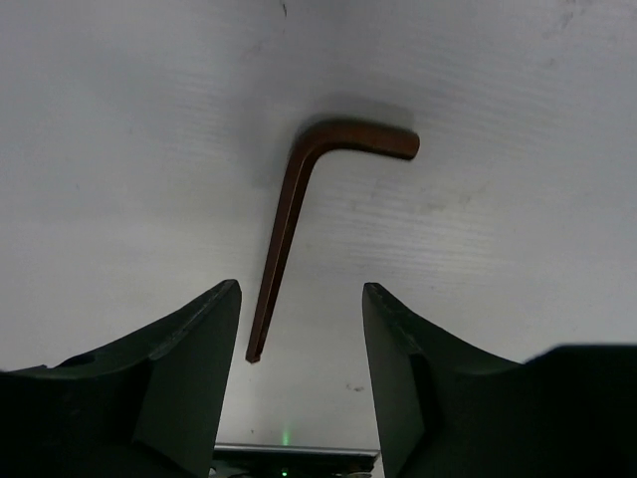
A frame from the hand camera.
**Question:** Estimate depth: pixel (x=529, y=137). Measure in millimeters.
**Answer:** The picture puts pixel (x=529, y=137) at a depth of 155mm.

**Question:** what is the distance from camera to pixel (x=32, y=89) minus the distance to pixel (x=162, y=356)
Measure in millimeters.
**Answer:** Pixel (x=32, y=89) is farther from the camera than pixel (x=162, y=356) by 59mm.

**Question:** Out of pixel (x=198, y=208) and pixel (x=466, y=358), which one is the farther away?
**Answer:** Of pixel (x=198, y=208) and pixel (x=466, y=358), the more remote from the camera is pixel (x=198, y=208).

**Question:** How far is pixel (x=529, y=137) from pixel (x=466, y=358)? Measure in millimeters.
**Answer:** From pixel (x=529, y=137) to pixel (x=466, y=358) it is 117mm.

